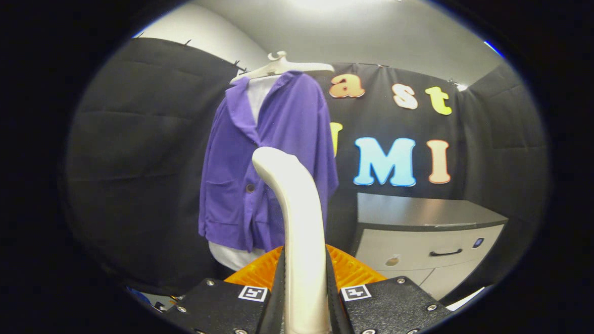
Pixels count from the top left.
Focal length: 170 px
which nearer the spot at pixel (193, 111) vs the spot at pixel (427, 214): The spot at pixel (427, 214).
measured depth of the spot at pixel (423, 223): 27 centimeters.
distance camera to the spot at pixel (319, 59): 235 centimeters.
the spot at pixel (361, 203) camera range: 44 centimeters.
the spot at pixel (370, 181) camera distance: 83 centimeters.
